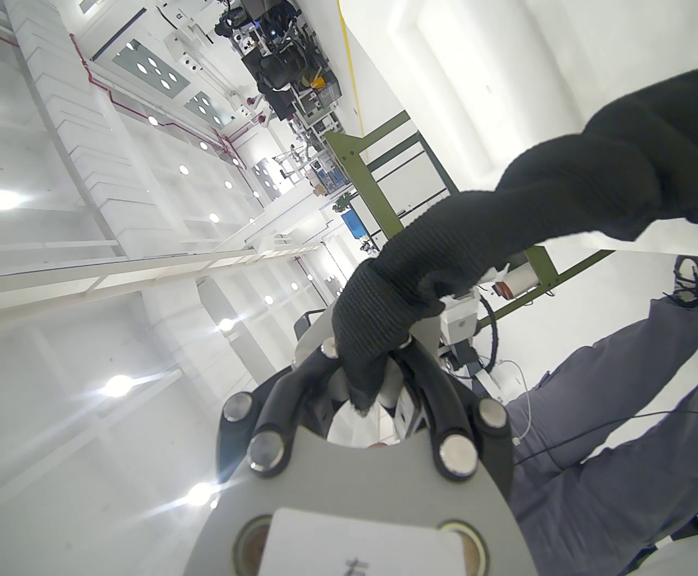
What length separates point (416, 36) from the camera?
30.9 centimetres

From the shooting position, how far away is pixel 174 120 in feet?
17.122

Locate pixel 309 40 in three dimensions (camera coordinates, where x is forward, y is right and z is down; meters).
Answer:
(3.494, -0.608, -3.436)

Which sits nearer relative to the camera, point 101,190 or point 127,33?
point 101,190

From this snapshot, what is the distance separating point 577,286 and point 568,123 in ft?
5.668

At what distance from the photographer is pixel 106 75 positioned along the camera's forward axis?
371.5 cm

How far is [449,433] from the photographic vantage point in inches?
2.45

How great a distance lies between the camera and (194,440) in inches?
98.64

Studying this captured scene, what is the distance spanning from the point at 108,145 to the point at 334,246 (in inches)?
182.55

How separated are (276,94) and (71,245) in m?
3.262

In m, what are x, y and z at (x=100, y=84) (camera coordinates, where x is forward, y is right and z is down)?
(3.482, -3.861, -3.003)

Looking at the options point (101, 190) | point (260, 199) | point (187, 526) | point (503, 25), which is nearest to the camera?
point (503, 25)

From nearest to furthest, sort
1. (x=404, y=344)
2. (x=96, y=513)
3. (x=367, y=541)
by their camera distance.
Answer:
(x=367, y=541) < (x=404, y=344) < (x=96, y=513)

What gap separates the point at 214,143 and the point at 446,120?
24.686 feet

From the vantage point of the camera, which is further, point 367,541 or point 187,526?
point 187,526

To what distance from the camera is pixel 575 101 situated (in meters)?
0.207

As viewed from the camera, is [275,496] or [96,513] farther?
[96,513]

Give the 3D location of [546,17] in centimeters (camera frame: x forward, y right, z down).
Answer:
(18.2, 15.4, -20.9)

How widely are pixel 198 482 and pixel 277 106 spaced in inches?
190.64

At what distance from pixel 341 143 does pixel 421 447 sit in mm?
761

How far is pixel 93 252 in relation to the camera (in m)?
2.486

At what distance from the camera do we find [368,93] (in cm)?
288.7

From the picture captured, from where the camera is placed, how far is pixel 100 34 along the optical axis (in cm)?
323.9
